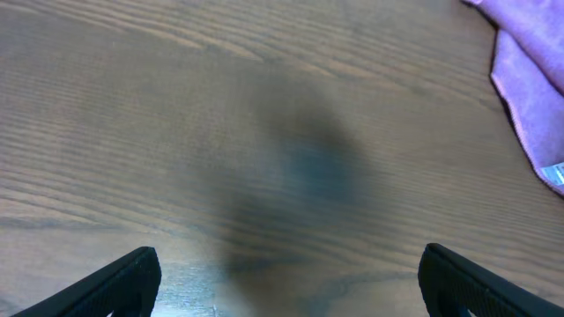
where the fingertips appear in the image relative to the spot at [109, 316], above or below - Above
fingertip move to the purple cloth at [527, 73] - Right: 0.284 m, up: 0.016 m, forward: 0.271 m
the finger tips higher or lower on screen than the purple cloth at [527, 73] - Lower
